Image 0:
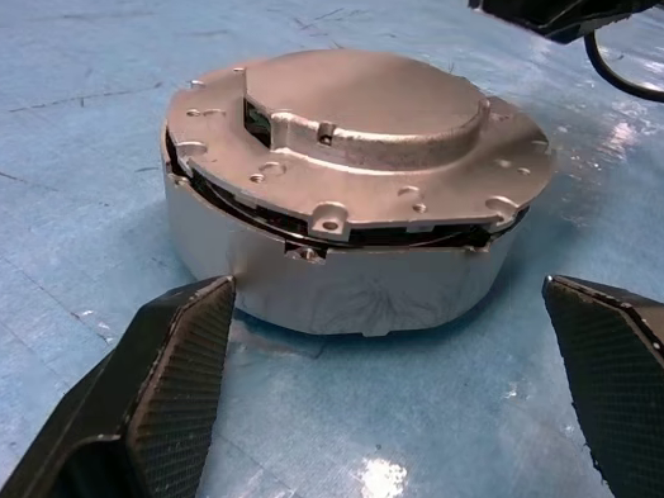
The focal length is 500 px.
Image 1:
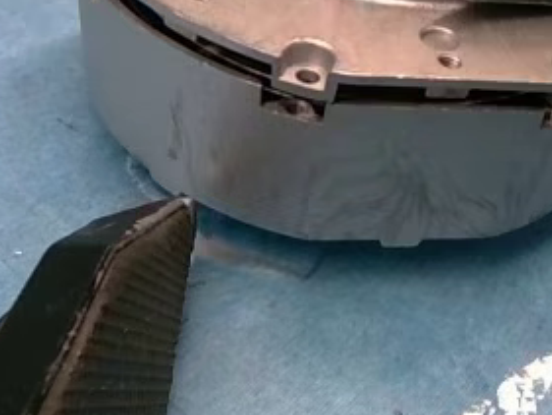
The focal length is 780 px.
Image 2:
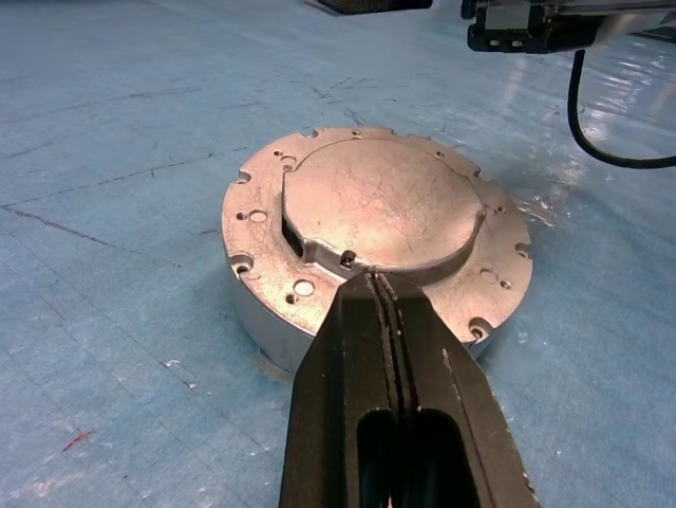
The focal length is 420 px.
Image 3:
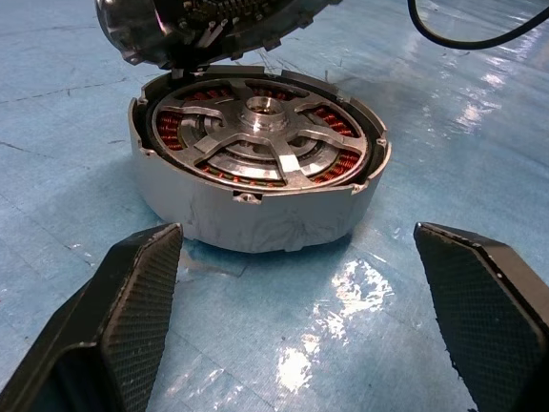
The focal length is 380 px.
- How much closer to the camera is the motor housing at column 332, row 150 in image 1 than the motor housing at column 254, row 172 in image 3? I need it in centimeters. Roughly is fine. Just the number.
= 2
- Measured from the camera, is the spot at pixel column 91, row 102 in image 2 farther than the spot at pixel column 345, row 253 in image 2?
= yes
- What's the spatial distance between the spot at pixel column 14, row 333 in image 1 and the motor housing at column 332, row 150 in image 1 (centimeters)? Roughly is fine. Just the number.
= 4
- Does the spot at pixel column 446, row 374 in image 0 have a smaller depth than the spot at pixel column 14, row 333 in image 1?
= no
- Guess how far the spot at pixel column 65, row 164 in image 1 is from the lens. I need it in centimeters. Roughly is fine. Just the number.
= 13
